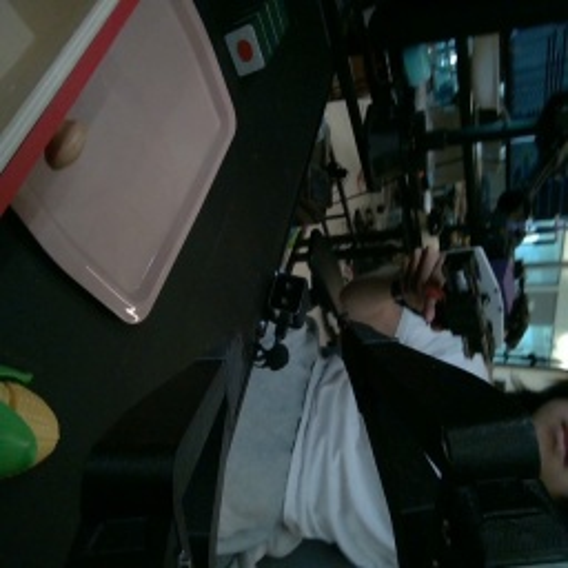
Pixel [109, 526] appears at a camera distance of 7 cm.
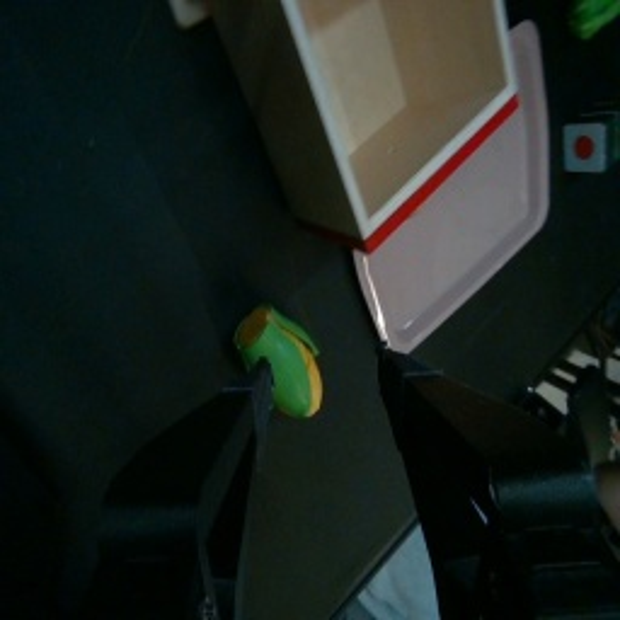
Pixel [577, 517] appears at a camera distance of 7 cm.
